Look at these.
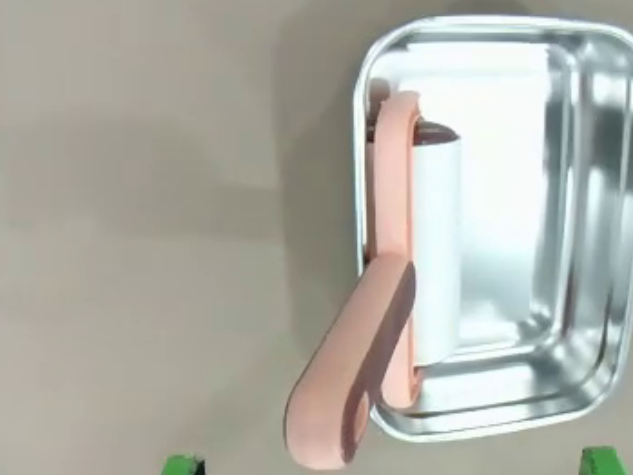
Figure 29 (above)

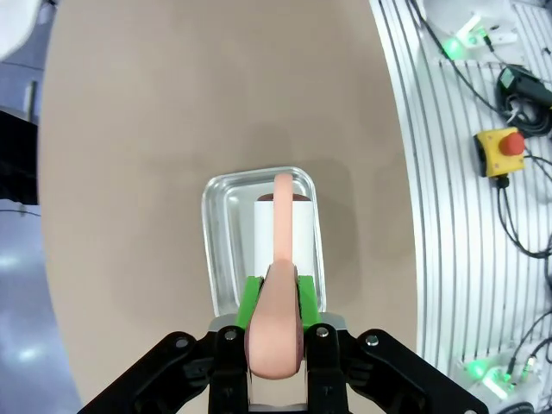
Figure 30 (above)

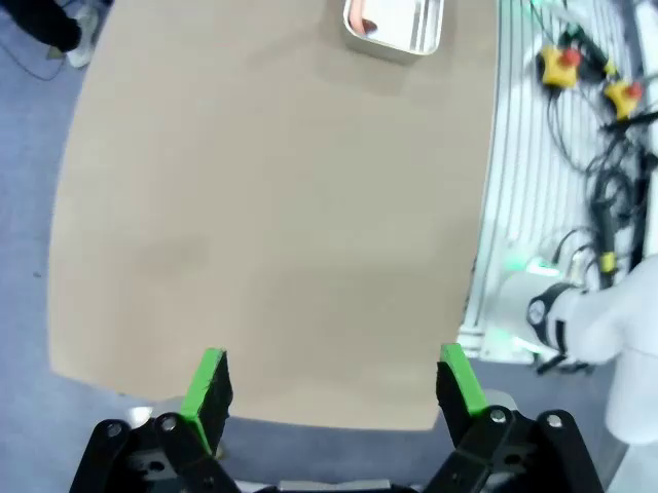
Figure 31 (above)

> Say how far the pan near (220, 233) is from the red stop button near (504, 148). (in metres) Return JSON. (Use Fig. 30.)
{"answer_m": 0.461}
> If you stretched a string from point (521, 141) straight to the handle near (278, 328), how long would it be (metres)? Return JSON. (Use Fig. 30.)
{"answer_m": 0.499}
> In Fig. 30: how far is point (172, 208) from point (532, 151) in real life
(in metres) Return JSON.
{"answer_m": 0.665}
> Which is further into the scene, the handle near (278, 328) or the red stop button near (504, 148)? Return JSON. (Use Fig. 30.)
{"answer": "red stop button"}
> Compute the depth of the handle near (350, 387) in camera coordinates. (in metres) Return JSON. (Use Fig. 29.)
{"answer_m": 0.165}
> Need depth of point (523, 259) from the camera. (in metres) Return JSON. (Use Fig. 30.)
{"answer_m": 0.474}
